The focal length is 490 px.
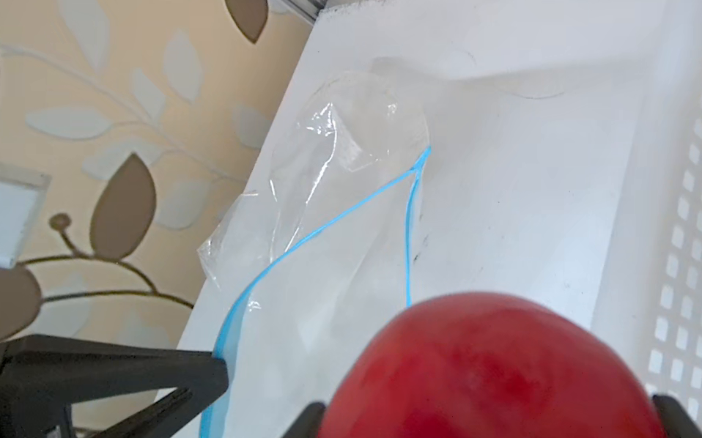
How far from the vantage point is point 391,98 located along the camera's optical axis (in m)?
0.479

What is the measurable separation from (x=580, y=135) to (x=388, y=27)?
29.4 cm

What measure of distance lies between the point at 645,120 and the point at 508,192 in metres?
0.173

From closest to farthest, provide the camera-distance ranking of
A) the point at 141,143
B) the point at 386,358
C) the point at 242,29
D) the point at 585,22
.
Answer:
the point at 386,358
the point at 585,22
the point at 141,143
the point at 242,29

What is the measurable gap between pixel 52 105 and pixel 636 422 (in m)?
0.648

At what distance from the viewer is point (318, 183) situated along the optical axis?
527mm

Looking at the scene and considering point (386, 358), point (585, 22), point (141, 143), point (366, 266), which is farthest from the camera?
point (141, 143)

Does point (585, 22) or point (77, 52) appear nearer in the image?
point (585, 22)

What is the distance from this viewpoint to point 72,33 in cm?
60.2

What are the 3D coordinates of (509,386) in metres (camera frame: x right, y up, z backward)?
(0.023, -0.022, -0.071)

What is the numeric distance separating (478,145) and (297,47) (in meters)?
0.450

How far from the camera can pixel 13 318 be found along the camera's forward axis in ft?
2.022

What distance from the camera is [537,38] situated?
1.174 feet

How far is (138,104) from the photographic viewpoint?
646 millimetres

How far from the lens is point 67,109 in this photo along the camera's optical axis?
24.06 inches

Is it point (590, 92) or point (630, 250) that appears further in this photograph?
point (590, 92)

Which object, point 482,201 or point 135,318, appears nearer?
point 482,201

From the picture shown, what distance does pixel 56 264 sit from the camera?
0.628m

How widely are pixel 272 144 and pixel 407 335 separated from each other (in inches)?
22.30

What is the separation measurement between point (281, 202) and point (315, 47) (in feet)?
0.669

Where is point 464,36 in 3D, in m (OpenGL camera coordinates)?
(0.104, 0.157, -0.429)

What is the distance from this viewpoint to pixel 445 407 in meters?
0.072

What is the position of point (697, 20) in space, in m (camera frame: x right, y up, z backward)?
(0.133, 0.072, -0.158)
